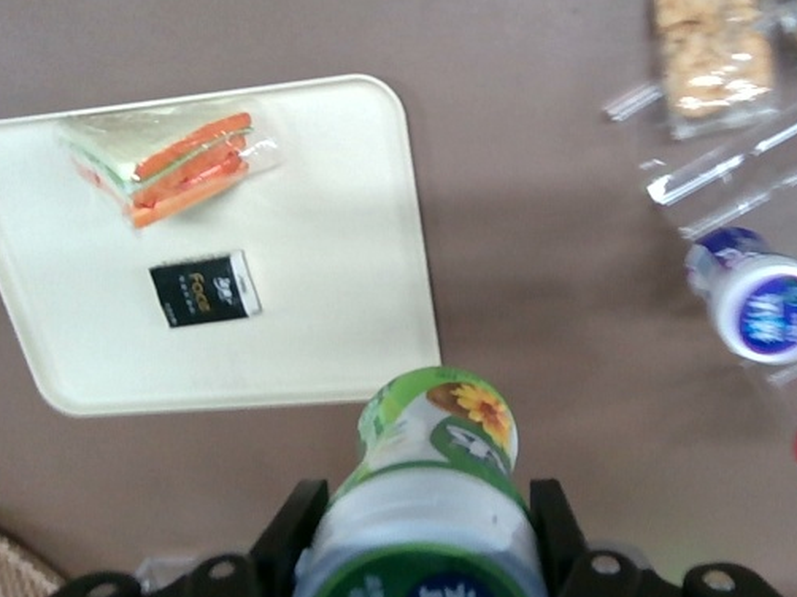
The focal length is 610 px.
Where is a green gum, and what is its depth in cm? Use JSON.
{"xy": [424, 543], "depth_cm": 11.6}
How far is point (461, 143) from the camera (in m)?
0.466
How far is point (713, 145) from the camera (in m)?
0.447
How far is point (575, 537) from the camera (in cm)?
11.7
